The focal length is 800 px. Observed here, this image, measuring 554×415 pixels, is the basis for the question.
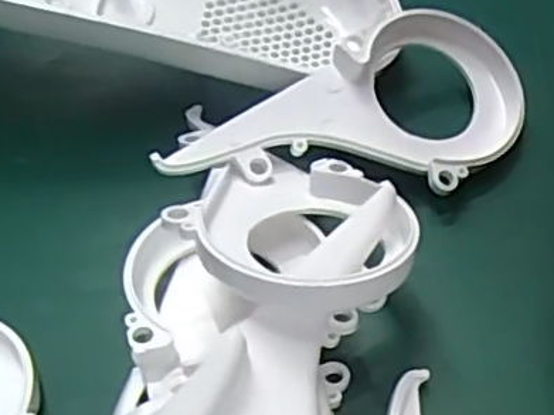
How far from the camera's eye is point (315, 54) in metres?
0.235

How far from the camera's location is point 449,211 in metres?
0.197

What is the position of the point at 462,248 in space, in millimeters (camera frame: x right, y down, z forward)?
(45, 10, 190)

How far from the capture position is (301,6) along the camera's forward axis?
0.240 metres

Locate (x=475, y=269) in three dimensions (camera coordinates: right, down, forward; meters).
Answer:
(0.047, 0.015, 0.186)

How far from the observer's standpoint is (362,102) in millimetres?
203

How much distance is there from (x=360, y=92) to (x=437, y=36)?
27 mm

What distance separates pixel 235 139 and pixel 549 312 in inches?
3.24

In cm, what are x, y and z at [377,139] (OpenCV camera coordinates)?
(2.5, -1.7, 19.9)

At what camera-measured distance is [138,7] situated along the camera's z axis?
0.229m

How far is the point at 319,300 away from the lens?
156 mm

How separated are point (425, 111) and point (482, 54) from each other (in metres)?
0.021

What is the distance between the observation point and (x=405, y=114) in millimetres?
221

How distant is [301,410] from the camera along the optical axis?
0.150 meters

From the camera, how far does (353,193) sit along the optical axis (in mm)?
180
